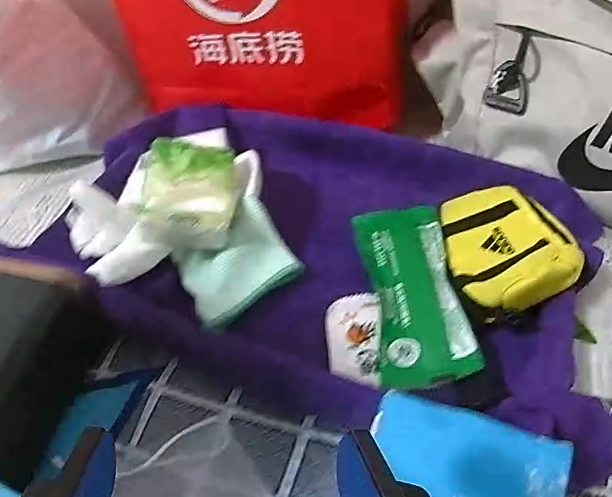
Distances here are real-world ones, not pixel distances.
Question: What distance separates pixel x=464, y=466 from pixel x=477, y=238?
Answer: Approximately 16.4cm

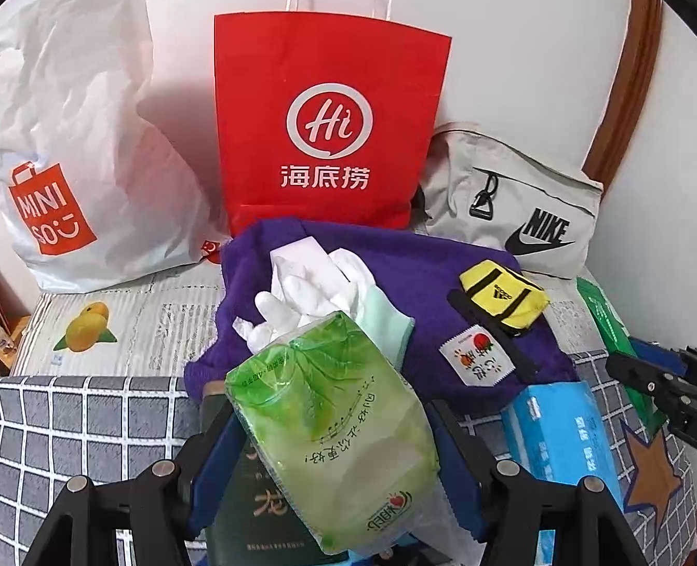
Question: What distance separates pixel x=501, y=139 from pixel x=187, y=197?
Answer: Approximately 38.3cm

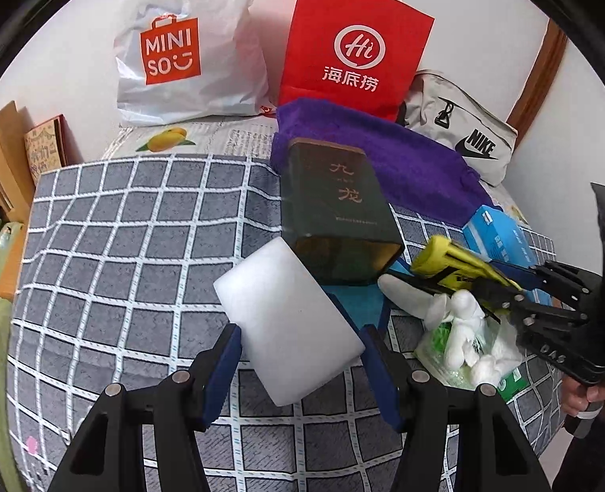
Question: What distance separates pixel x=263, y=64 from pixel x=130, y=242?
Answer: Approximately 33.4cm

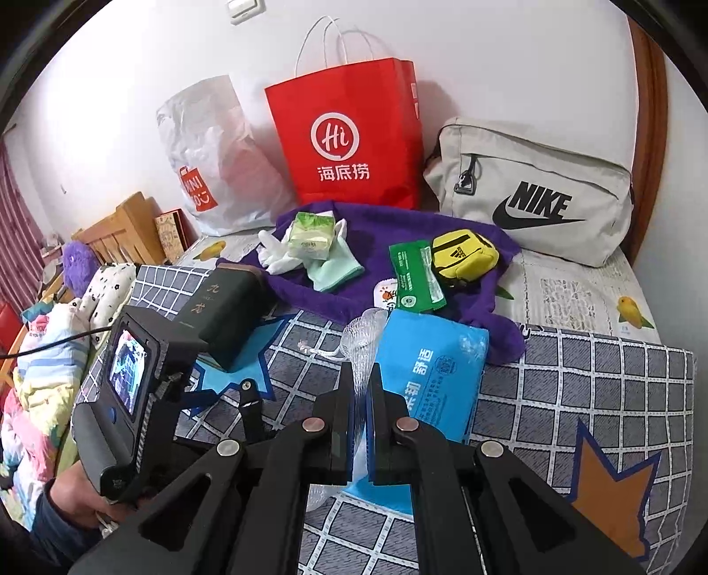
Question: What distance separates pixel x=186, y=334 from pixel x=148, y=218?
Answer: Approximately 96.8cm

